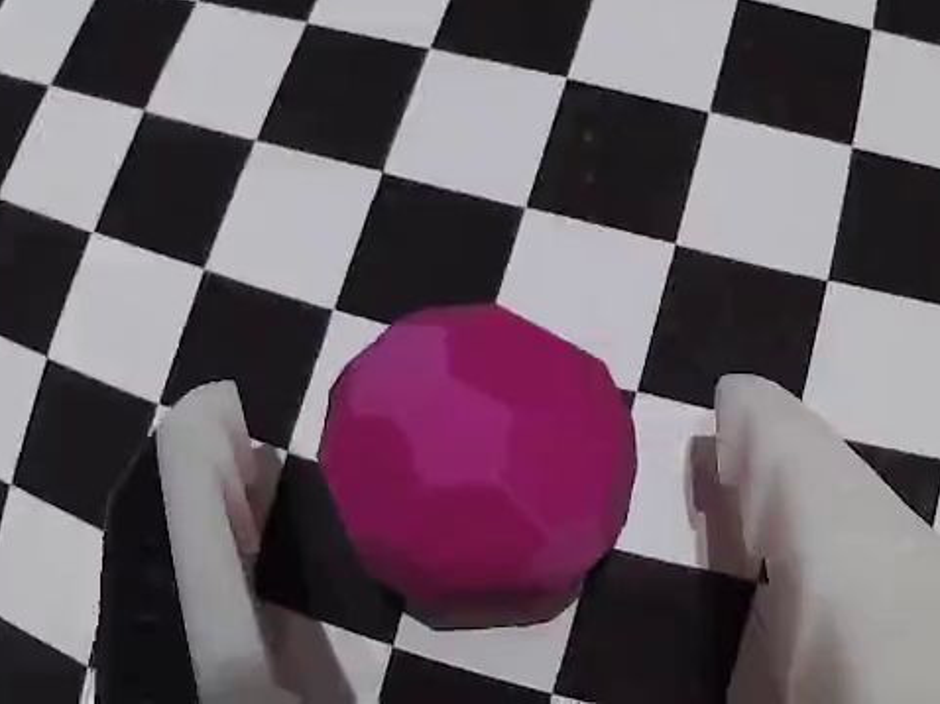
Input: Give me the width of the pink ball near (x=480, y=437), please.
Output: 32 millimetres.
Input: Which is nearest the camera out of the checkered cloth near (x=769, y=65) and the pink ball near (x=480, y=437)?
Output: The pink ball.
